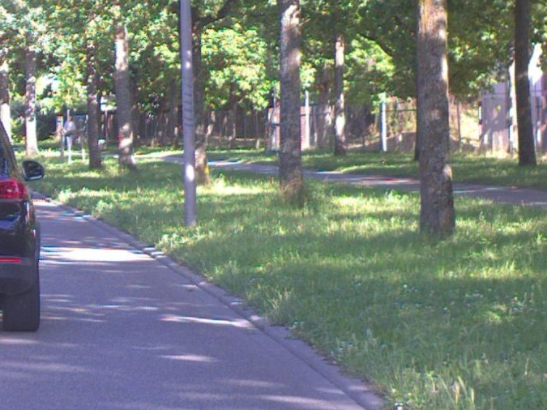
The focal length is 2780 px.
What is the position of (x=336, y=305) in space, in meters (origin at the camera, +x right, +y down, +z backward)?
(0.46, 0.74, -20.49)

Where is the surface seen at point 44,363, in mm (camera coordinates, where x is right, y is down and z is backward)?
(-1443, 993, -17507)

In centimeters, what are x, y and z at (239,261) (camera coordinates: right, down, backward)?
(-34, 56, -2774)

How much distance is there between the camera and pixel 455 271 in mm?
24760

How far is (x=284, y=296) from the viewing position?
2247cm

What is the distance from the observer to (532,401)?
44.7 feet

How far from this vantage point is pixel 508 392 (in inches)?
561

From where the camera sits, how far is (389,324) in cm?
1851

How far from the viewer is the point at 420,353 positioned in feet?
55.2

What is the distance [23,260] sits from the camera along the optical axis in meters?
18.7

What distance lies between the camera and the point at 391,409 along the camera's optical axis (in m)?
14.7

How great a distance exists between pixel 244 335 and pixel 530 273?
4.49 meters

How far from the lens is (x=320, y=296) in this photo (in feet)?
71.5

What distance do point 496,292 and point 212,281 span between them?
499 cm

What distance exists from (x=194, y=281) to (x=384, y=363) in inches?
401
